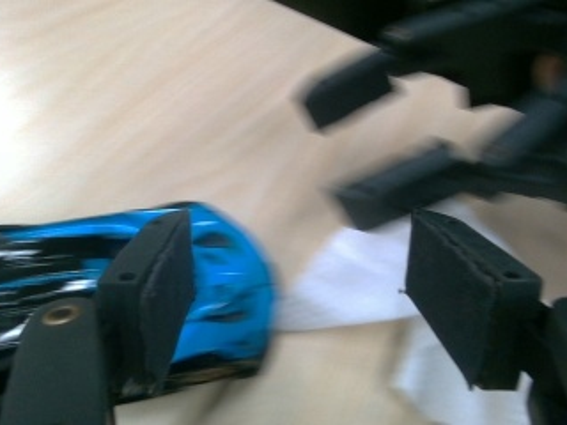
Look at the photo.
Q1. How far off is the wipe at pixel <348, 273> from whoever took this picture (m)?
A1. 0.178 meters

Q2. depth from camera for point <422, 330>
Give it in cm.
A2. 16.9 centimeters

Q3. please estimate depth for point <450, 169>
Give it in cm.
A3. 11.6 centimeters

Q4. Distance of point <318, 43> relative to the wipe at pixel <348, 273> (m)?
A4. 0.201 meters

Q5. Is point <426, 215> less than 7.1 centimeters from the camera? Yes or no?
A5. No

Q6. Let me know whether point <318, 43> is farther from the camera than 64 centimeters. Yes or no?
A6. No

